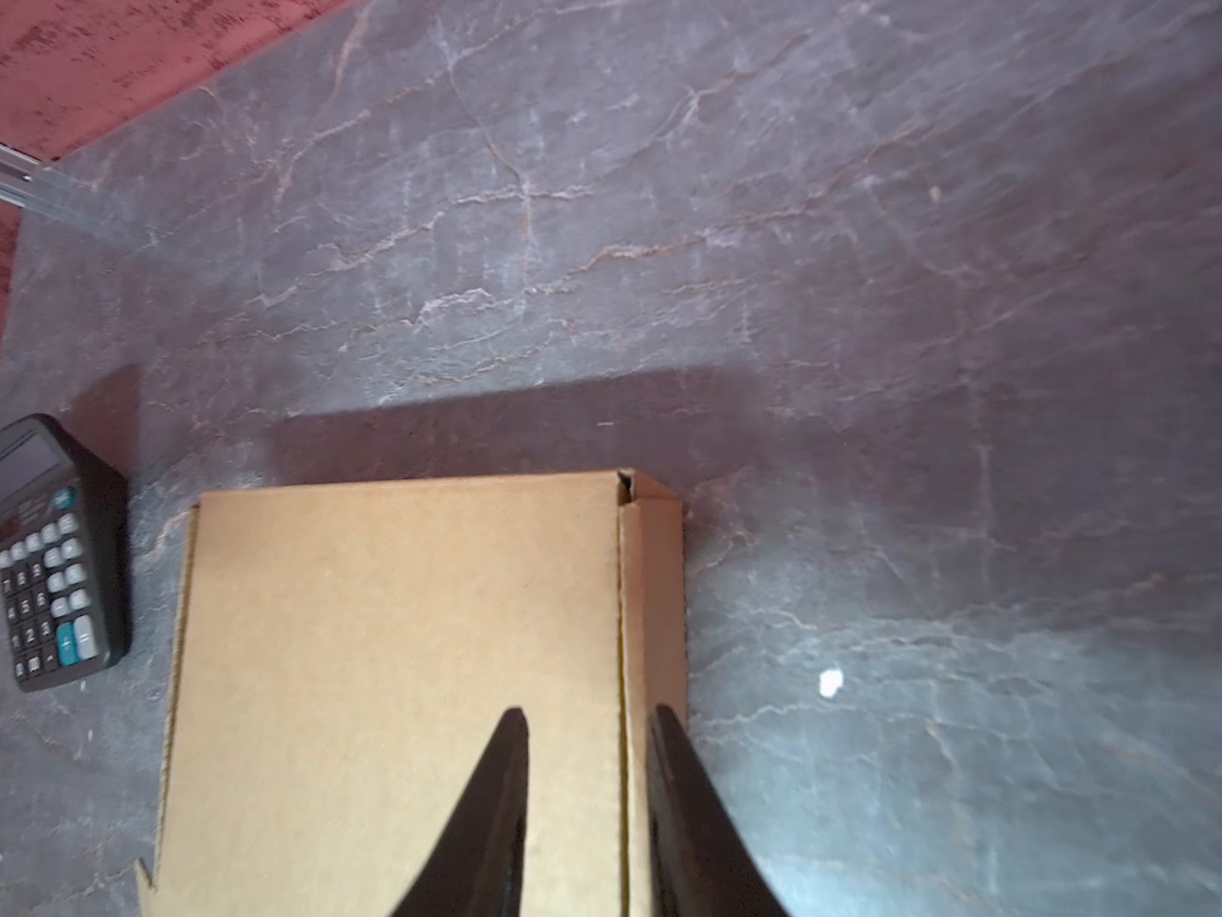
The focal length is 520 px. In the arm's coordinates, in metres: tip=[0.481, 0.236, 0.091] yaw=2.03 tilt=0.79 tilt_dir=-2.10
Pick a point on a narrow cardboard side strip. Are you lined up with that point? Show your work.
Narrow cardboard side strip: at (651, 539)
Where the gripper would land if it went straight down: (650, 686)
Offset right in the picture ~ 0.001 m
Offset up in the picture ~ 0.033 m
Picture right, in the arm's axes = (cos(yaw), sin(yaw)) = (cos(2.03), sin(2.03)) = (-0.443, 0.896)
Picture up, in the arm's axes = (-sin(yaw), cos(yaw)) = (-0.896, -0.443)
Move = offset right * picture right + offset up * picture up = 0.001 * (-0.443, 0.896) + 0.033 * (-0.896, -0.443) = (-0.030, -0.014) m
Target = tip + move = (0.481, 0.236) + (-0.030, -0.014) = (0.451, 0.222) m
Distance to move = sqrt((-0.030)**2 + (-0.014)**2) = 0.033 m
Lined up (within 0.02 m)? 0.033 >= 0.02, so no
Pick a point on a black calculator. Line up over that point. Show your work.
Black calculator: at (50, 494)
Where the gripper would land if it went straight down: (650, 686)
Offset right in the picture ~ -0.381 m
Offset up in the picture ~ 0.058 m
Picture right, in the arm's axes = (cos(yaw), sin(yaw)) = (cos(2.03), sin(2.03)) = (-0.443, 0.896)
Picture up, in the arm's axes = (-sin(yaw), cos(yaw)) = (-0.896, -0.443)
Move = offset right * picture right + offset up * picture up = -0.381 * (-0.443, 0.896) + 0.058 * (-0.896, -0.443) = (0.117, -0.367) m
Target = tip + move = (0.481, 0.236) + (0.117, -0.367) = (0.598, -0.131) m
Distance to move = sqrt(0.117**2 + (-0.367)**2) = 0.385 m
Already lined up (within 0.02 m)? 0.385 >= 0.02, so no
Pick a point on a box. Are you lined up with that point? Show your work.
Box: at (397, 609)
Where the gripper would land if it went straight down: (650, 686)
Offset right in the picture ~ -0.079 m
Offset up in the picture ~ 0.014 m
Picture right, in the arm's axes = (cos(yaw), sin(yaw)) = (cos(2.03), sin(2.03)) = (-0.443, 0.896)
Picture up, in the arm's axes = (-sin(yaw), cos(yaw)) = (-0.896, -0.443)
Move = offset right * picture right + offset up * picture up = -0.079 * (-0.443, 0.896) + 0.014 * (-0.896, -0.443) = (0.022, -0.077) m
Target = tip + move = (0.481, 0.236) + (0.022, -0.077) = (0.503, 0.159) m
Distance to move = sqrt(0.022**2 + (-0.077)**2) = 0.080 m
Lined up (within 0.02 m)? 0.080 >= 0.02, so no
